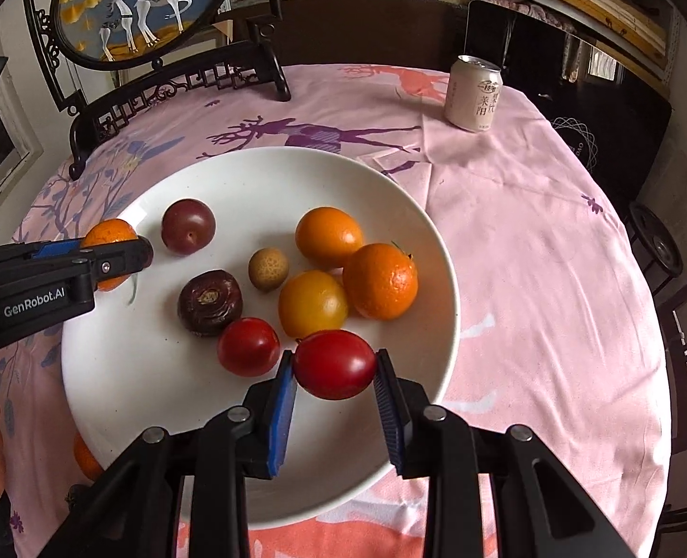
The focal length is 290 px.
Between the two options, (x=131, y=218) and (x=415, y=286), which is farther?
(x=131, y=218)

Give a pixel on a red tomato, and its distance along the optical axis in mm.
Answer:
(333, 363), 102 mm

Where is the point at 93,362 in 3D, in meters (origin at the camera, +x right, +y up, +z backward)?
(-0.164, -0.054, -0.134)

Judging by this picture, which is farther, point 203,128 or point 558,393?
point 203,128

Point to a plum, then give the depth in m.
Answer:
(188,226), 0.172 m

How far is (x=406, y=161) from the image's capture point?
0.244m

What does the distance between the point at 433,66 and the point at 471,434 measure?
1.094 m

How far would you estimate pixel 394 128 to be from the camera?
0.292 m

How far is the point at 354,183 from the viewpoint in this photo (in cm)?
20.4

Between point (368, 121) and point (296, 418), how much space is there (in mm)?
308

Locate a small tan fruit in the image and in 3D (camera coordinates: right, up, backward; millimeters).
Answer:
(269, 269), at (-42, 5, -164)

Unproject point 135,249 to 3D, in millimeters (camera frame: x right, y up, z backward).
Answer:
(-113, 17, -131)

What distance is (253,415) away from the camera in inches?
2.90

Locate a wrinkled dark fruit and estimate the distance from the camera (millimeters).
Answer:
[211,303], 151 millimeters

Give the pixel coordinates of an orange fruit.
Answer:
(85, 457)

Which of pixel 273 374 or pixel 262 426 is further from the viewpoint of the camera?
pixel 273 374

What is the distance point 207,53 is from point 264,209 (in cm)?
33.8

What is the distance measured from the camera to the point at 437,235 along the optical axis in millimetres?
164

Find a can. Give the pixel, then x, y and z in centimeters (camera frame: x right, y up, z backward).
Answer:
(473,94), at (14.9, 21.1, -26.2)

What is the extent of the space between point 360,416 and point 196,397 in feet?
0.300

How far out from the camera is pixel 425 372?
0.422 ft

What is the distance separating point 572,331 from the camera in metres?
0.157

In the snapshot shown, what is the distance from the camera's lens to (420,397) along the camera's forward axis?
0.084 meters
